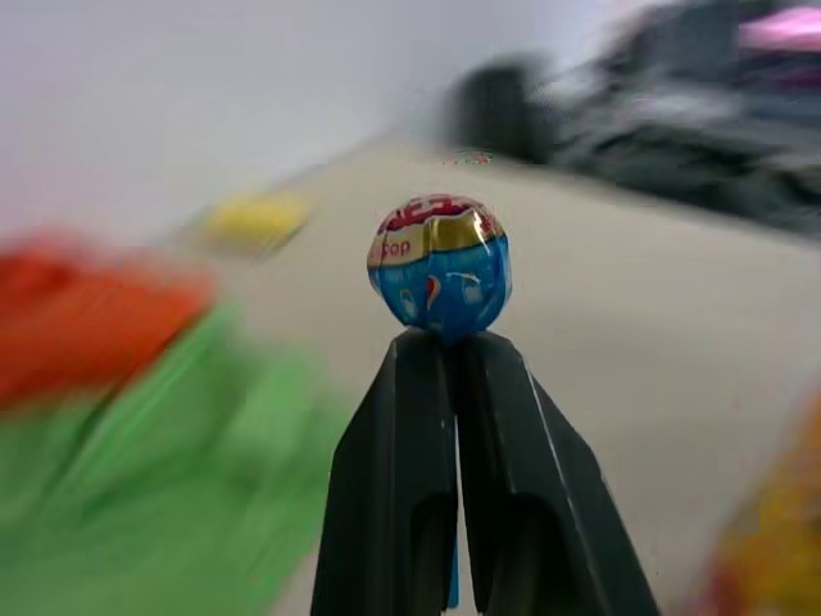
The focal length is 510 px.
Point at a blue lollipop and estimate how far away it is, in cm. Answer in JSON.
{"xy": [441, 267], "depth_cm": 8.5}
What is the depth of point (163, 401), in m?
0.376
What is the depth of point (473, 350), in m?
0.082
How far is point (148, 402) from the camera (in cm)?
37.4
